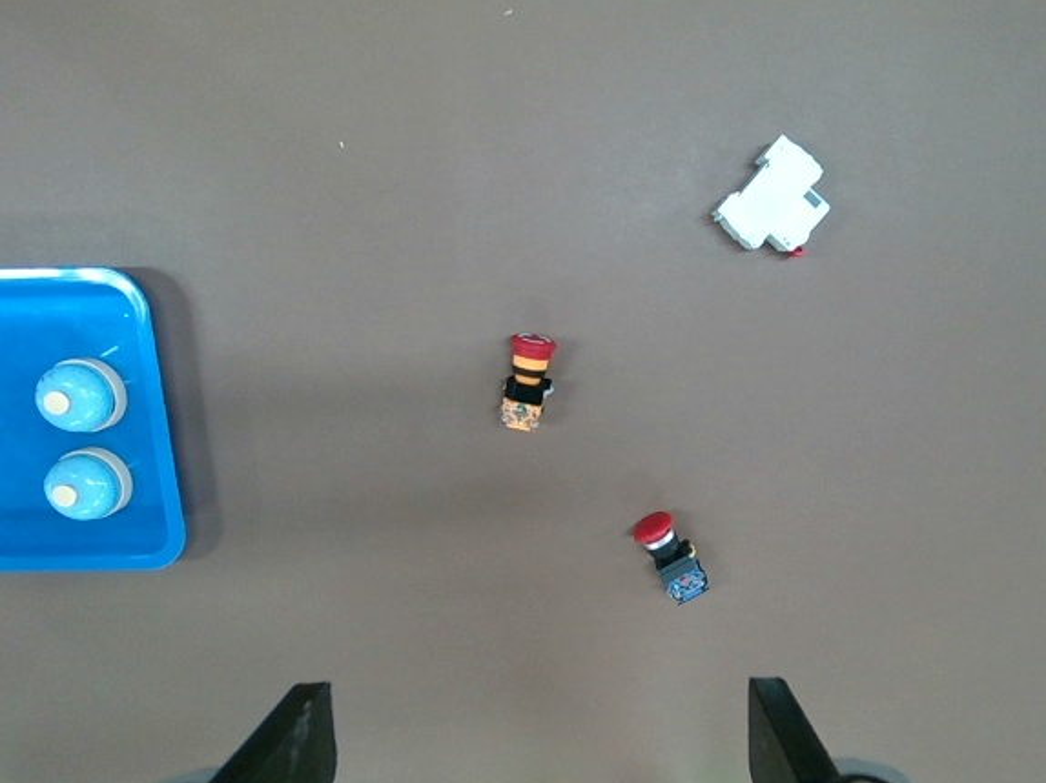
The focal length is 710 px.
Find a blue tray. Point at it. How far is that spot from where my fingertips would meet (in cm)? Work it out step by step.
Where the fingertips would meet: at (541, 692), depth ≈ 16.4 cm
Blue tray: at (59, 314), depth ≈ 59.8 cm
Forward = object depth − fingertip depth = 59.8 − 16.4 = 43.4 cm
Right of the fingertips ≈ -44.1 cm
Down from the fingertips ≈ -16.4 cm
Straight-line distance = √(forward² + right² + down²) = √(43.4² + (-44.1)² + (-16.4)²) = 64.0 cm
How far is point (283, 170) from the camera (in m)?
0.571
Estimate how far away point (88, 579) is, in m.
0.661
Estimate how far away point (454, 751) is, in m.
0.702
